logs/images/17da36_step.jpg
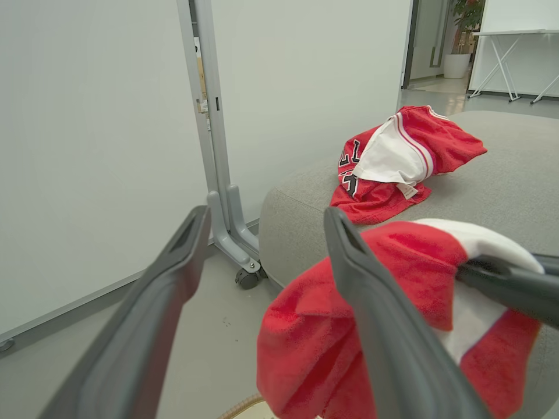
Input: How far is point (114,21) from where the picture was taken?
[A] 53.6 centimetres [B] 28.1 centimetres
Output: A
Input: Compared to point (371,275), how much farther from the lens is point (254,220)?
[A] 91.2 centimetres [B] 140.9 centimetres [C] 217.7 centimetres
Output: A
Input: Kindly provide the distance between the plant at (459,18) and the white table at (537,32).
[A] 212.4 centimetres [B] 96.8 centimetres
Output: A
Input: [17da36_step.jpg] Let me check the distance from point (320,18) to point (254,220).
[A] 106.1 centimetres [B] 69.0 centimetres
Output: B
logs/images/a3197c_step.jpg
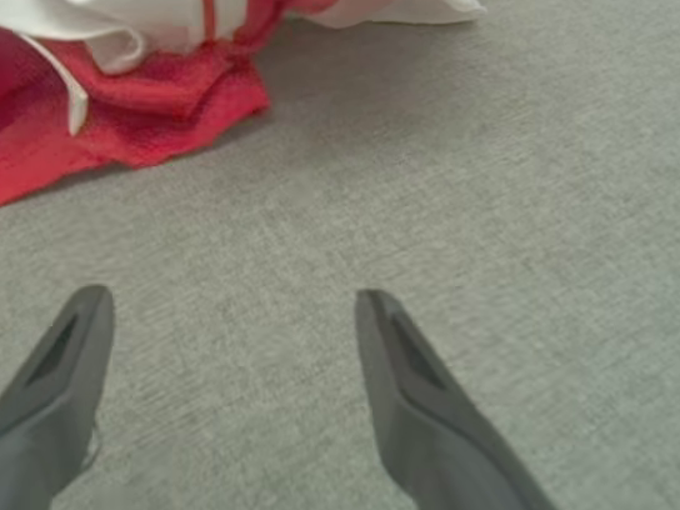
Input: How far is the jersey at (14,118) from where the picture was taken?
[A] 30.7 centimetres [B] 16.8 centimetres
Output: B
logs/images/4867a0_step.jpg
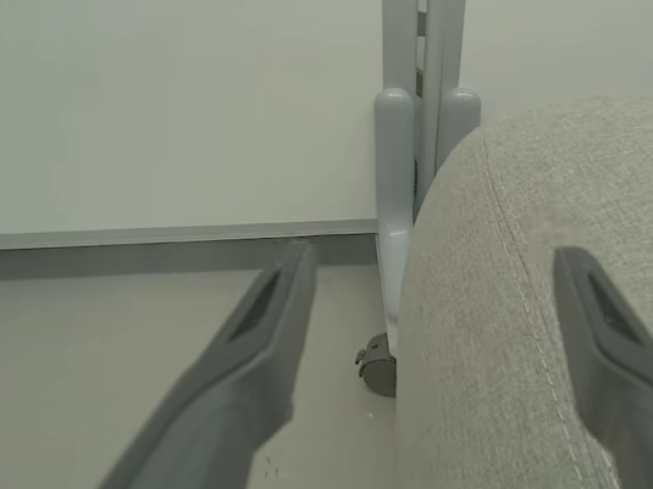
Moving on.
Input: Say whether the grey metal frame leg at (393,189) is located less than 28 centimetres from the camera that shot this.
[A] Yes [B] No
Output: B
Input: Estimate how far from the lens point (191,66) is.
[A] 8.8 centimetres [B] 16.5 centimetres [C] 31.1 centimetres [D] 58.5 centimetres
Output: D
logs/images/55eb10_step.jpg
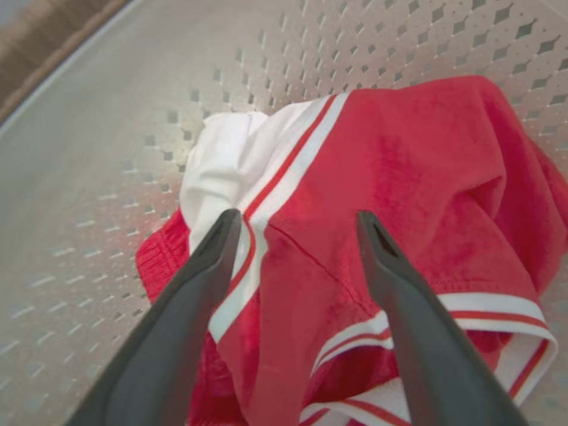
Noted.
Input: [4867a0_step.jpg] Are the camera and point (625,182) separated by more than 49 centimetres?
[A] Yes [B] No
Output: B
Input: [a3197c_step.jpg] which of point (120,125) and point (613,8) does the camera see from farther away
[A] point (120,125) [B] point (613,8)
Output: B
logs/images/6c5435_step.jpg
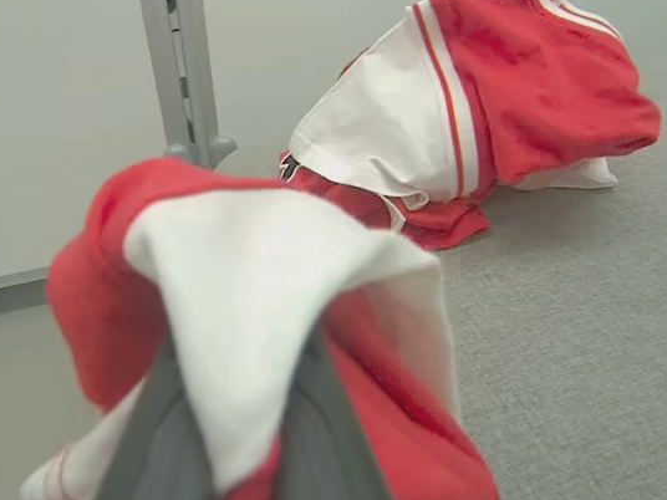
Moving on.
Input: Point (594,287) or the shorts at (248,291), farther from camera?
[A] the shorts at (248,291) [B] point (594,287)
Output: B
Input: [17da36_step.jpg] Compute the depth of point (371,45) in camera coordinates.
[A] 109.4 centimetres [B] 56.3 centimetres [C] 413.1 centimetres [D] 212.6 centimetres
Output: A
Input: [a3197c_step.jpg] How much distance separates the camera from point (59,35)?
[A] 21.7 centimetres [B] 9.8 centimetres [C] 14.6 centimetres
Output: C
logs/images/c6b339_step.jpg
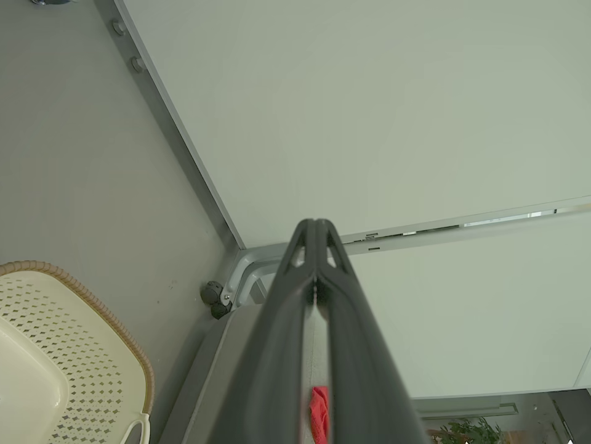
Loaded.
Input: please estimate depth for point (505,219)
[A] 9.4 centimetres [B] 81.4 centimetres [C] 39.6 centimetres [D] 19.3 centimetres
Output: B
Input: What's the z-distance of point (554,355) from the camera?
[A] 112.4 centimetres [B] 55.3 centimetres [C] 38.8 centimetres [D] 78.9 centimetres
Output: A
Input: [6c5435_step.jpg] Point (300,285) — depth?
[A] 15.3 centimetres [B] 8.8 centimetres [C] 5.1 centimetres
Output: B
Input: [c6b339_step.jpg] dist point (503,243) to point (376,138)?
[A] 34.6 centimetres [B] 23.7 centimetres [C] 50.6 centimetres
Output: C
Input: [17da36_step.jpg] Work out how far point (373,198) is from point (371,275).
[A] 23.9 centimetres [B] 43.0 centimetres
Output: B
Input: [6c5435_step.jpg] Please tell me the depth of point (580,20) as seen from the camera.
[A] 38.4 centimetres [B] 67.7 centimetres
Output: A
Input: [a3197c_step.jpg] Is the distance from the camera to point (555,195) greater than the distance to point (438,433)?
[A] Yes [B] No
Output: A
